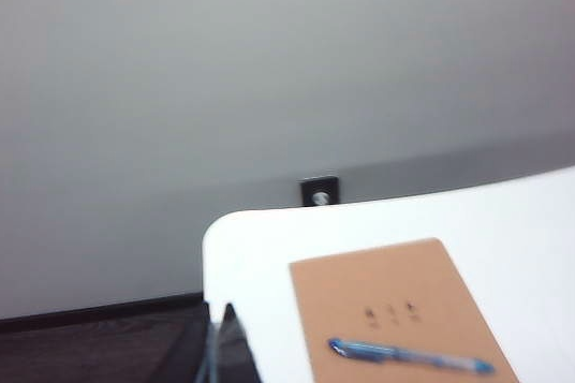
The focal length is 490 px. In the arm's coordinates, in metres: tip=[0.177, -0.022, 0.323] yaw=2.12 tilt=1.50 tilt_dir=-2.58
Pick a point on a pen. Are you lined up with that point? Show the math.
Pen: pixel (376, 353)
Spot straight below the gripper: below the picture
Error right in the picture ≈ 0.060 m
Error up in the picture ≈ 0.217 m
Picture right, in the arm's axes = (cos(yaw), sin(yaw)) = (cos(2.12), sin(2.12)) = (-0.522, 0.853)
Picture up, in the arm's axes = (-sin(yaw), cos(yaw)) = (-0.853, -0.522)
Move = error right * picture right + error up * picture up = 0.060 * (-0.522, 0.853) + 0.217 * (-0.853, -0.522) = (-0.216, -0.062) m
New position = tip + move = (0.177, -0.022) + (-0.216, -0.062) = (-0.039, -0.084) m
Length of the move = sqrt((-0.216)^2 + (-0.062)^2) = 0.225 m
Lined up (within 0.02 m)? 0.225 >= 0.02, so no
